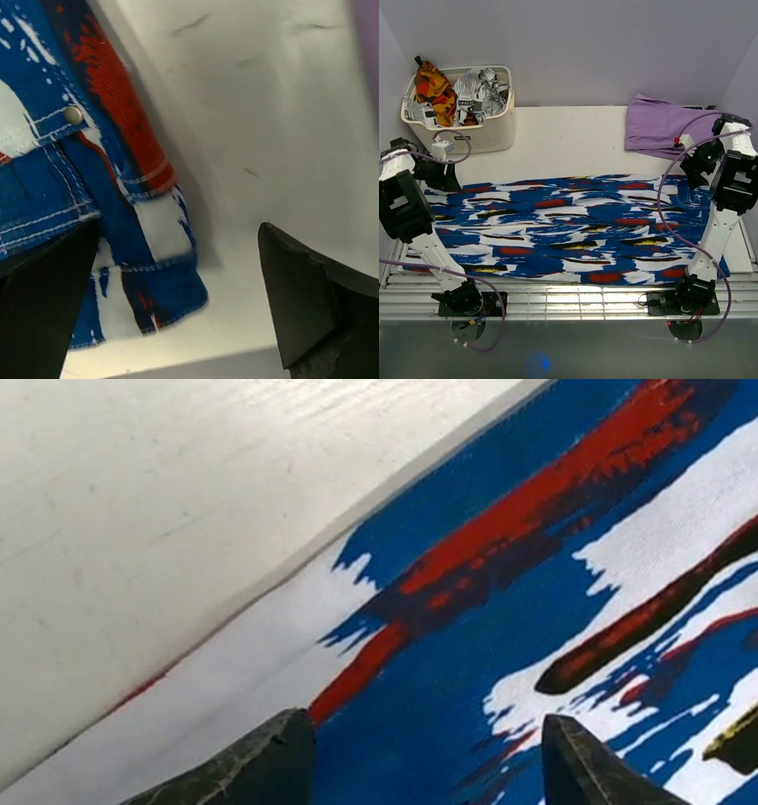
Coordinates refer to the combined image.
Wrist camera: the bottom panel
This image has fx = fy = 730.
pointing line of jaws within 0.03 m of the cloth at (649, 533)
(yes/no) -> No
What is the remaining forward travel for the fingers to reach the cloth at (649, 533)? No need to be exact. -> The cloth at (649, 533): 0.07 m.
